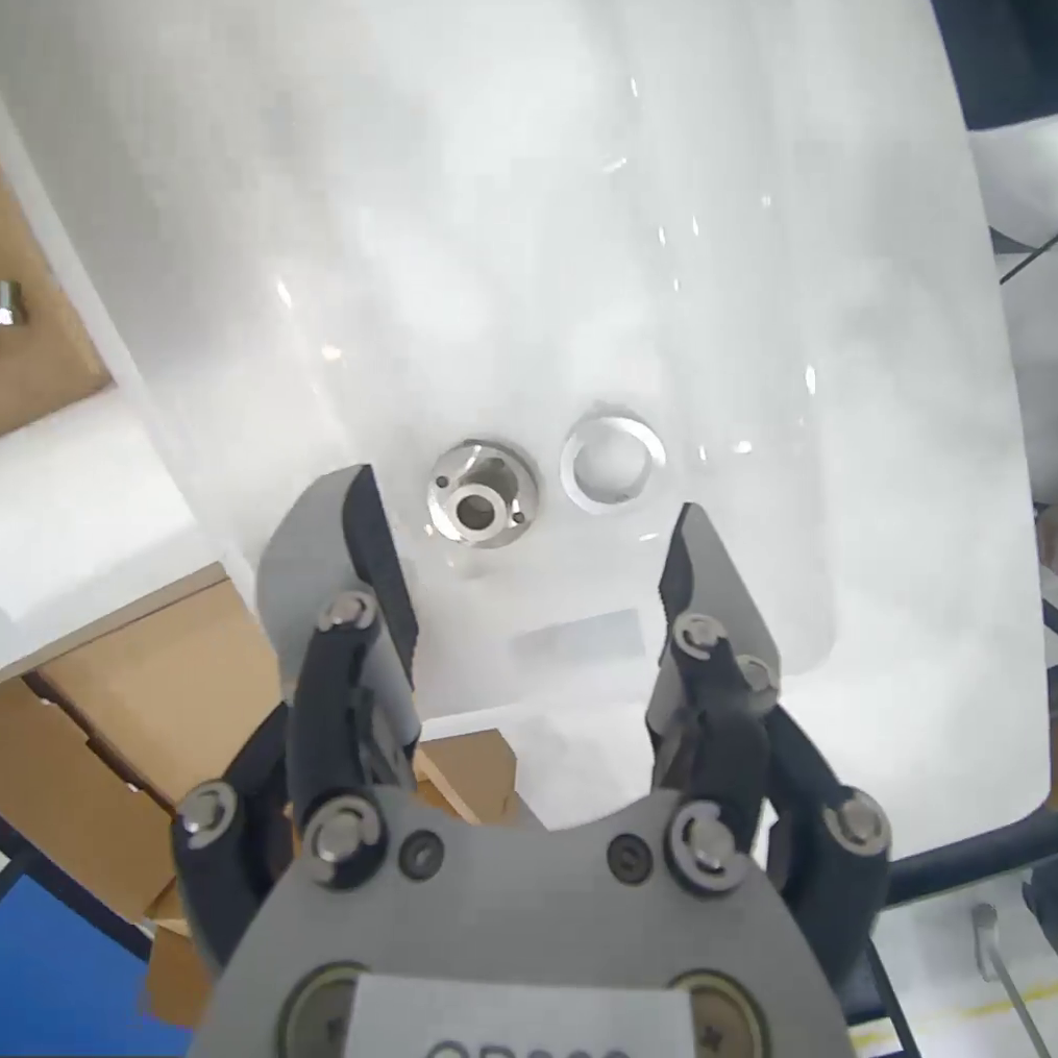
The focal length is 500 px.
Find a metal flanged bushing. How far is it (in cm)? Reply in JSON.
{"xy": [480, 490], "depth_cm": 23.5}
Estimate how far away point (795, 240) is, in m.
0.200
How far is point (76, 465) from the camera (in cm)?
27.0
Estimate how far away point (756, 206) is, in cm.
19.6
